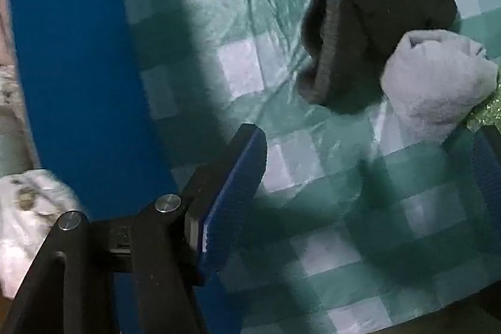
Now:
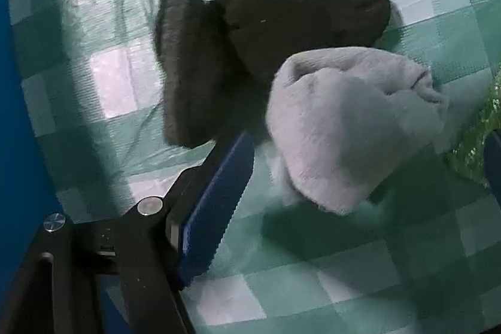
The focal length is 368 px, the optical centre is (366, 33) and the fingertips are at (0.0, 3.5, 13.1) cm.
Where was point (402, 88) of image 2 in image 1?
[471, 56]
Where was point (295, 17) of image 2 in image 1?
[404, 10]
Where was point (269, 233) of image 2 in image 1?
[365, 182]
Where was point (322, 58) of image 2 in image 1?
[423, 35]
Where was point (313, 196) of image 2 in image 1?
[419, 131]
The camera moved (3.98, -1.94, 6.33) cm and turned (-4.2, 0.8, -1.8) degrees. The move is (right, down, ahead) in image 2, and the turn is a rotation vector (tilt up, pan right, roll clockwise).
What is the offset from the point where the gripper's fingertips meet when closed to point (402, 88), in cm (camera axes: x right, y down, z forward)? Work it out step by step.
Same point in image 1: (471, 56)
Lens distortion: small
Without the rotation = (471, 56) rotated by (4.2, -0.8, 1.8) degrees = (465, 32)
Parallax in x = 465 - 402 = 63 px
Pixels from centre = 465 - 366 = 99 px
Depth = (focal length * move right - pixels from centre * move ahead) / parallax = (368 * 3.98 - 99 * 6.33) / 63 = (1464.64 - 626.67) / 63 = 837.97 / 63 = 13.3 cm
Right of the camera = (x - centre x) * depth / focal length = (402 - 366) * 13.3 / 368 = 1.3 cm
Down from the camera = (y - centre y) * depth / focal length = (88 - 33) * 13.3 / 368 = 2.0 cm
From the fingertips = (right, down, depth) - fingertips = (1.3, 2.0, 13.3) - (0.0, 3.5, 13.1) = (1.3, -1.5, 0.2) cm
Is that point where the fingertips would close? maybe
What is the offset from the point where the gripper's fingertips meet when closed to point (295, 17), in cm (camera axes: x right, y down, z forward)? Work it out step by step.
Same point in image 1: (404, 10)
Lens distortion: small
Without the rotation = (404, 10) rotated by (4.2, -0.8, 1.8) degrees = (400, -16)
Parallax in x = 400 - 295 = 105 px
Pixels from centre = 400 - 366 = 34 px
Depth = (focal length * move right - pixels from centre * move ahead) / parallax = (368 * 3.98 - 34 * 6.33) / 105 = (1464.64 - 215.22) / 105 = 1249.42 / 105 = 11.9 cm
Right of the camera = (x - centre x) * depth / focal length = (295 - 366) * 11.9 / 368 = -2.3 cm
Down from the camera = (y - centre y) * depth / focal length = (17 - 33) * 11.9 / 368 = -0.5 cm
From the fingertips = (right, down, depth) - fingertips = (-2.3, -0.5, 11.9) - (0.0, 3.5, 13.1) = (-2.3, -4.0, -1.2) cm
Is that point where the fingertips would close? no
